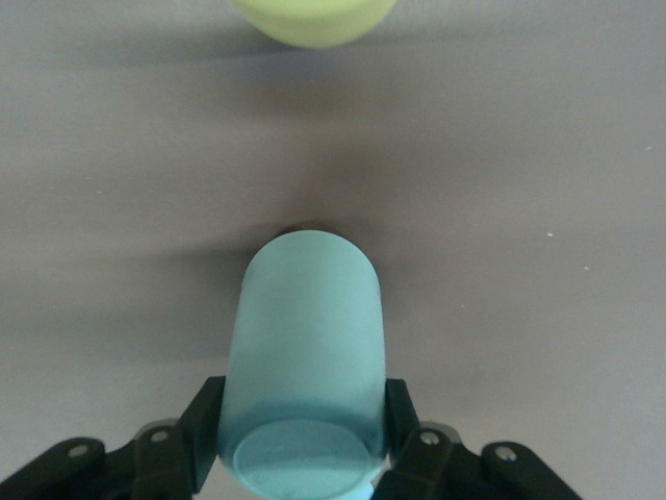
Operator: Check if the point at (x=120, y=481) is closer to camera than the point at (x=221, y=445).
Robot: Yes.
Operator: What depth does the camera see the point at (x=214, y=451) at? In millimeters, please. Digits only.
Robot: 139
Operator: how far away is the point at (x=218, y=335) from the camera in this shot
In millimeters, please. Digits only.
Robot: 230
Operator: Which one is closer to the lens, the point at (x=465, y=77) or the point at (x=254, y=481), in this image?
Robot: point at (x=254, y=481)
